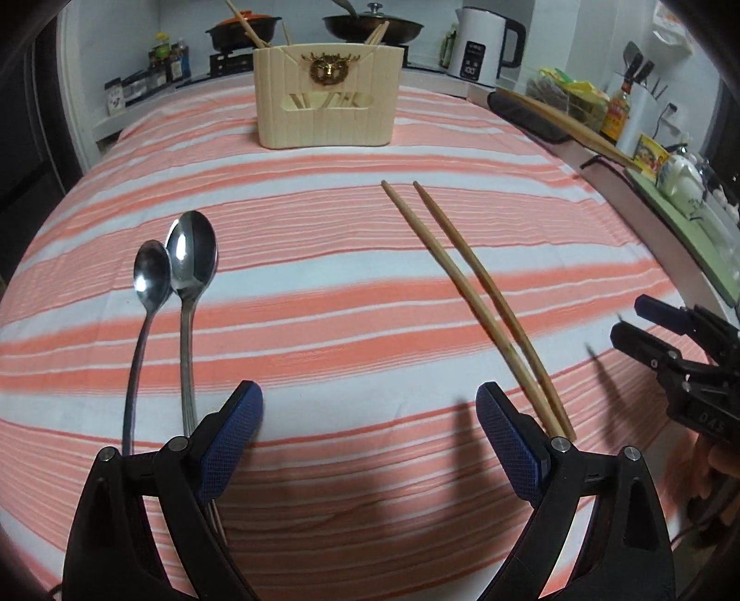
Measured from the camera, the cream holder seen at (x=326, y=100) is 24.2 centimeters away.
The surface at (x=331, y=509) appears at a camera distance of 9.4 centimeters.
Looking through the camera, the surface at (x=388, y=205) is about 21.6 centimeters away.
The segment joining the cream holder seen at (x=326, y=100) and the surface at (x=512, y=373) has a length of 29.9 centimeters.
